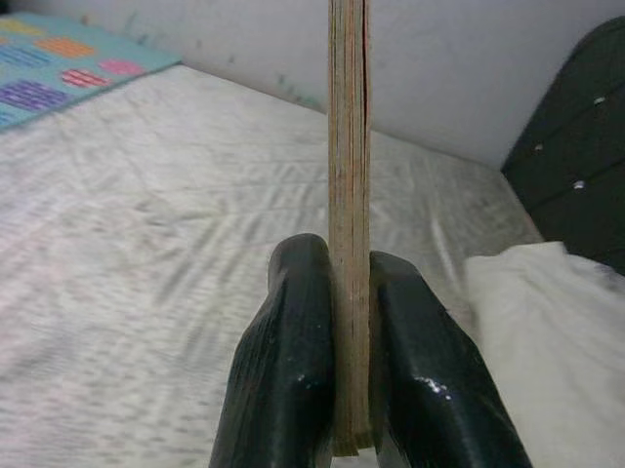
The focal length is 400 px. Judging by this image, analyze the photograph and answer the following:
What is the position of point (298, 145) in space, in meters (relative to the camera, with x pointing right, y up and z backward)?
(-0.050, 0.241, -1.095)

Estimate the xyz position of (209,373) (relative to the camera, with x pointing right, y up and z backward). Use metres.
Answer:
(-0.129, -0.170, -0.477)

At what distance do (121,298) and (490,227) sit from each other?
0.871 m

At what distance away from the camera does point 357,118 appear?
84 mm

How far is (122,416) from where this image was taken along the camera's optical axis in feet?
1.350

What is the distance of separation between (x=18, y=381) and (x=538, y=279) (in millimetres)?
697

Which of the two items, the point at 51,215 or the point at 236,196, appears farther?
the point at 236,196

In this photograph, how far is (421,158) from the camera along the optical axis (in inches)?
50.45

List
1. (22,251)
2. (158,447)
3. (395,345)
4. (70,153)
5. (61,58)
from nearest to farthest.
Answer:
1. (395,345)
2. (158,447)
3. (22,251)
4. (70,153)
5. (61,58)

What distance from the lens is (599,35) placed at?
3.556ft

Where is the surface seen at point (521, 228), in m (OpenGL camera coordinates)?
(0.551, 0.012, -1.063)

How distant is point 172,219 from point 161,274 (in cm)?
13.7

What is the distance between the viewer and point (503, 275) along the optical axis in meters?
0.669

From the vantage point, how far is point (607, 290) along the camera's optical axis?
59.9cm

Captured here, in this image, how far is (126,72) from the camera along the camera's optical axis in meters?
1.157

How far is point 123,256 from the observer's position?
1.933ft

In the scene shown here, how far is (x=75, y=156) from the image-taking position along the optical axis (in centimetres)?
76.3

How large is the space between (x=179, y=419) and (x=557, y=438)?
39.7 cm

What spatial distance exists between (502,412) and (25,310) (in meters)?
0.568

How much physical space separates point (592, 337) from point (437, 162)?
2.840 feet

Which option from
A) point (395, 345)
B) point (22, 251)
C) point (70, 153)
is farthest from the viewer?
point (70, 153)

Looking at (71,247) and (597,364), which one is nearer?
(597,364)

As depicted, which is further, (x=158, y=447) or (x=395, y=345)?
(x=158, y=447)
